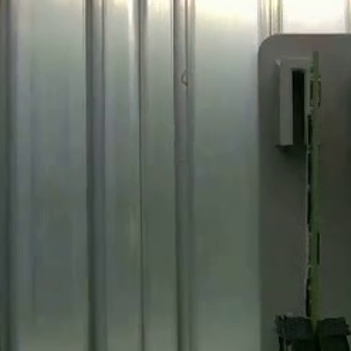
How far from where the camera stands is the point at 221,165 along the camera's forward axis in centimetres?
25.2

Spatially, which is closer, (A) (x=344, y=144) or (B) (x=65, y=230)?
(A) (x=344, y=144)

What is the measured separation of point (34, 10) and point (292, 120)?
129 millimetres

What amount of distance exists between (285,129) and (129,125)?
2.95 inches

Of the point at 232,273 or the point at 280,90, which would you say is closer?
the point at 280,90

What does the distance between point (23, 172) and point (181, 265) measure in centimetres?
8.2

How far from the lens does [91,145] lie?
0.265m

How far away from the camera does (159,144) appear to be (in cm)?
25.9

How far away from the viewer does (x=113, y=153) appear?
263 mm

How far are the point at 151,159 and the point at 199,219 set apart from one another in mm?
35

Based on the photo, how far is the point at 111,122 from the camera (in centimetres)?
26.3

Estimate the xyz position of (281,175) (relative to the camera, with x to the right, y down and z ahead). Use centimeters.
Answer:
(4.6, 0.0, 24.1)

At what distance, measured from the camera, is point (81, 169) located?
265 mm

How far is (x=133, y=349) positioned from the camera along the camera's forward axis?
10.43 inches

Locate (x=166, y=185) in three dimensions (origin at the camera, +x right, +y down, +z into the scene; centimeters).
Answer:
(-0.3, 0.4, 25.9)

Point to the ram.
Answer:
[312, 206]

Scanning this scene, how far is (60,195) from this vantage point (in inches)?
10.52

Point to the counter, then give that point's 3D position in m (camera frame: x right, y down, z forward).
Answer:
(47, 206), at (-0.056, 0.013, 0.268)

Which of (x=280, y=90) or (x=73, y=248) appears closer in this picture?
(x=280, y=90)
